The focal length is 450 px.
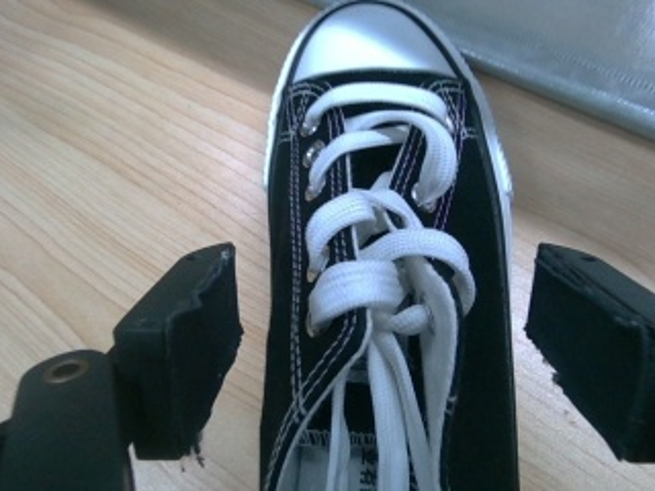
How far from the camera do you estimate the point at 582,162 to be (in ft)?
0.601

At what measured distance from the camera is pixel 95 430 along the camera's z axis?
54 millimetres

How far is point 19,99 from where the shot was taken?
0.257 m

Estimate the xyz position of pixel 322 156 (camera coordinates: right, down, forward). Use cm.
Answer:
(-0.1, -2.7, 13.5)

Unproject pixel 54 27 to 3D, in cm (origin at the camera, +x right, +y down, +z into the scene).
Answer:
(-16.7, -13.4, 27.7)

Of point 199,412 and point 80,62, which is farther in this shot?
point 80,62

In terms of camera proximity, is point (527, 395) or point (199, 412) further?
point (527, 395)

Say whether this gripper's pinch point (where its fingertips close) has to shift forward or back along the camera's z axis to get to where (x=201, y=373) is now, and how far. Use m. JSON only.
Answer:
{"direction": "back", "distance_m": 0.035}

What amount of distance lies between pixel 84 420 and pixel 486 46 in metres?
0.221

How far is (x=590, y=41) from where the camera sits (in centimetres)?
20.3

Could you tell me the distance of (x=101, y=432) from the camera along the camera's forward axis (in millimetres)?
54

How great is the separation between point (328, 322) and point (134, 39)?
0.239m

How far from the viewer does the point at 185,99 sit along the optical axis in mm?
236

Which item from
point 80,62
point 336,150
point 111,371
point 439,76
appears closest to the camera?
point 111,371

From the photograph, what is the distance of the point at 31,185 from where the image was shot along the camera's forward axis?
0.757 ft

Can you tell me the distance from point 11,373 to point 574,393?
213 mm

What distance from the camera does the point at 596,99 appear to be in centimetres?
18.6

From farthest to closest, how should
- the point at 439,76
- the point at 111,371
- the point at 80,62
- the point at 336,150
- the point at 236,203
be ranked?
1. the point at 80,62
2. the point at 236,203
3. the point at 439,76
4. the point at 336,150
5. the point at 111,371

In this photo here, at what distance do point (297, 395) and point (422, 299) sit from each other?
0.118ft

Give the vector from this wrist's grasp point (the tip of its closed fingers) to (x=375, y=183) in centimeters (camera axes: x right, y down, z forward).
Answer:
(0.1, -2.5, 1.9)

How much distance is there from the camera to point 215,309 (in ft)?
0.276

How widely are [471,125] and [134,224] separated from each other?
15.6 cm

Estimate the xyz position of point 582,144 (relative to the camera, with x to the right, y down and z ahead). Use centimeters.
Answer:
(11.0, -4.4, 18.6)

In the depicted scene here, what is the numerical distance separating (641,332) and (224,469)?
14.7 cm

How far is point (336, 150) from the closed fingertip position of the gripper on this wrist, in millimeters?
42

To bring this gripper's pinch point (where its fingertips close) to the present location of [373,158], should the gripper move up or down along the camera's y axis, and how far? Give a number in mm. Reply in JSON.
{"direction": "up", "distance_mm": 33}

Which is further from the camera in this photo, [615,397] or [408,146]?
[408,146]
